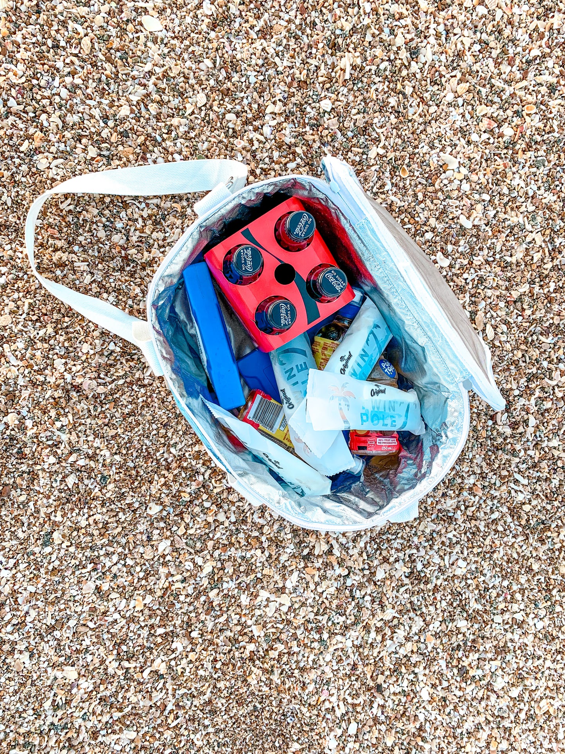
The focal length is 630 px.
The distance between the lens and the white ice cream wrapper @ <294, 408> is 28.9 inches.
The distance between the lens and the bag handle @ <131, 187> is 24.0 inches.
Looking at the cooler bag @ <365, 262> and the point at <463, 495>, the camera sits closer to the cooler bag @ <365, 262>.
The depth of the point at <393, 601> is 31.8 inches.
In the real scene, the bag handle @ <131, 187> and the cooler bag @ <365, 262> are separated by 10.0 inches, point to point.
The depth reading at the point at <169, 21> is 29.6 inches.
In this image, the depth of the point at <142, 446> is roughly 31.1 inches.
